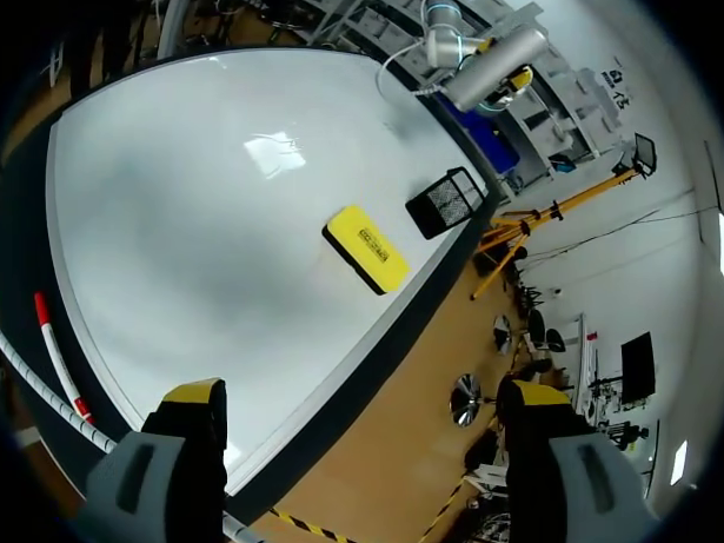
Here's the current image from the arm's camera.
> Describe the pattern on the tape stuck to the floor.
The floor tape has alternating yellow and black stripes.
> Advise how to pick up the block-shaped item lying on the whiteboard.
Grip it by its long sides.
> So how far away from us is the eraser seen at (366, 249) in this picture?
About 28.2 cm from the camera.
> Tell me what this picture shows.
A gripper's fisheye view shows a whiteboard with a yellow eraser and a black mesh holder on it, with a red and white marker beside it and a robot arm and tripod in the room beyond.
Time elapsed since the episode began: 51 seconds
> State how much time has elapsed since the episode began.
51 seconds have elapsed since the episode began.
> For this image, determine the depth of the spot at pixel (495, 249).
It's about 191.4 cm away.
